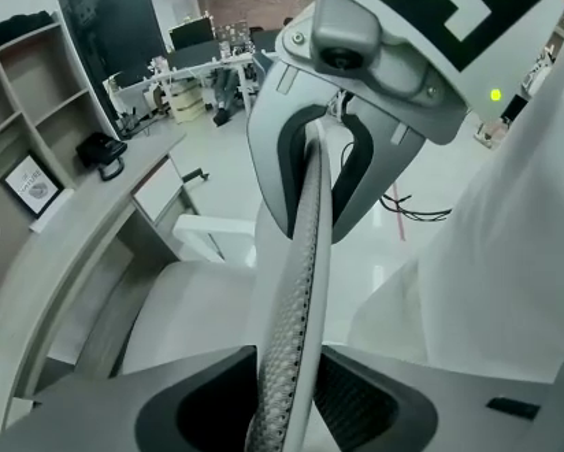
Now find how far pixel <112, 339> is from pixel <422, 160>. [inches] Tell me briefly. Around 95.7 inches, point to point.
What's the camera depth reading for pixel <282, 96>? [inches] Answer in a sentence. It's roughly 3.8 inches from the lens.
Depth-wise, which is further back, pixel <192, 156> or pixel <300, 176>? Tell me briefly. pixel <192, 156>
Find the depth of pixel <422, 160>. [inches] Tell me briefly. 63.9 inches from the camera.
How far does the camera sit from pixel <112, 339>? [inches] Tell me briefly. Looks like 25.0 inches.
